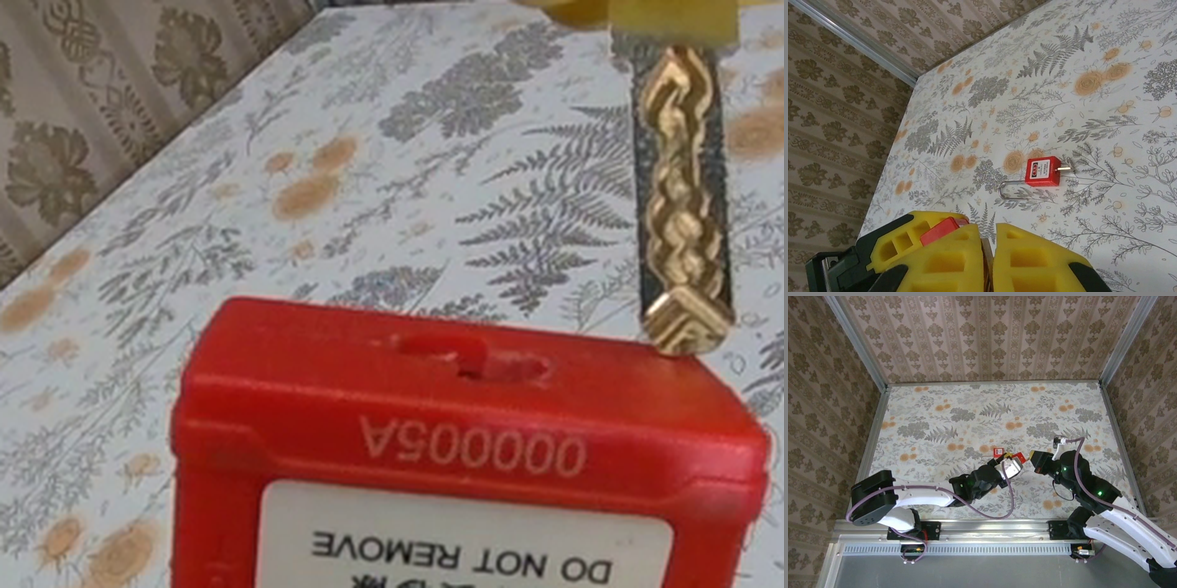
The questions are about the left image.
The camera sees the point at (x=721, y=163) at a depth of 0.077 meters.
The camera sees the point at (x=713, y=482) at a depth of 0.062 meters.
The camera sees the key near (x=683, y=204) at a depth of 0.076 meters.
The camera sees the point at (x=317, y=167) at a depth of 0.587 meters.
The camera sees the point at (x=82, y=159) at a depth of 0.694 meters.
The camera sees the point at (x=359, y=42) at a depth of 0.704 meters.
